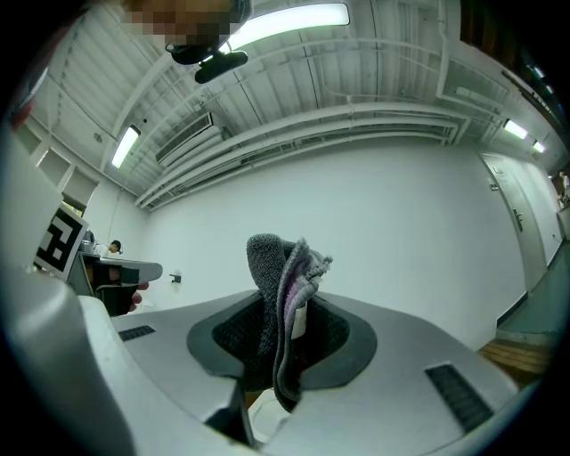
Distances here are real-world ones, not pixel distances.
Pixel x=270, y=167 and pixel x=245, y=170 are 0.3 metres apart.
The 3D distance between pixel x=192, y=194 and pixel x=283, y=222 comes to 1.8 metres.
The depth of pixel x=240, y=150 is 1.4 metres.
